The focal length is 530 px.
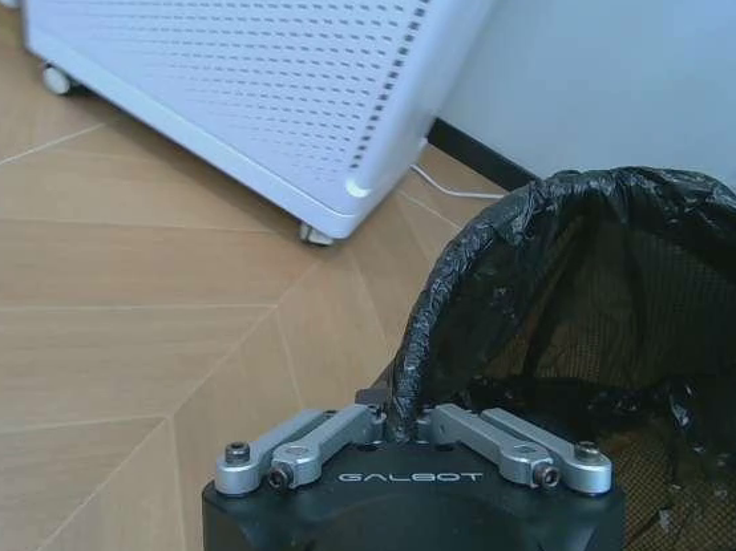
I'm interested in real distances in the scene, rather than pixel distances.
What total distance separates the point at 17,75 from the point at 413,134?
0.62m

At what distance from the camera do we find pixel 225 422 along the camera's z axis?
54.6 centimetres

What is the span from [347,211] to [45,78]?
52.7 cm

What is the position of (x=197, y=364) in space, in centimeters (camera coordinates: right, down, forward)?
(-19.1, 9.9, 58.1)

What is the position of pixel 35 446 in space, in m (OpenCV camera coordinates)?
(-0.300, 0.154, 0.465)

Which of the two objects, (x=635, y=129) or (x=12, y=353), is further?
(x=635, y=129)

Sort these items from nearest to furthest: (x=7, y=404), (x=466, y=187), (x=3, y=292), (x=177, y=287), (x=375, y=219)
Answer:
(x=7, y=404)
(x=3, y=292)
(x=177, y=287)
(x=375, y=219)
(x=466, y=187)

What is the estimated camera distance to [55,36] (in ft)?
2.39

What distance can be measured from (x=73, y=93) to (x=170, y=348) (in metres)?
0.50

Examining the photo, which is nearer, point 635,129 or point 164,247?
point 164,247

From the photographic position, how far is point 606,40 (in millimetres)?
911

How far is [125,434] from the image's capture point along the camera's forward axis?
1.640 feet

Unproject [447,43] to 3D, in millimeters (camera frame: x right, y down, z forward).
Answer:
(88, -259, 579)

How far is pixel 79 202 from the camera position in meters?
0.68

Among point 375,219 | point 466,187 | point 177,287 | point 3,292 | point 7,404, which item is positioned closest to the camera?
point 7,404

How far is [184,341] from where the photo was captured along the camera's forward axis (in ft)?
1.95

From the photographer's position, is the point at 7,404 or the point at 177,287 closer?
the point at 7,404

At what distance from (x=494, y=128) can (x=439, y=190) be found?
0.19m

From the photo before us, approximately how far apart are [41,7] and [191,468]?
65.6cm

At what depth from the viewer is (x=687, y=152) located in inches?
37.35

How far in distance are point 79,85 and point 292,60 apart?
0.43 meters

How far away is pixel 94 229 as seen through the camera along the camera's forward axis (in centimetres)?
65.9

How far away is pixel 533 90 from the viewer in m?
1.01
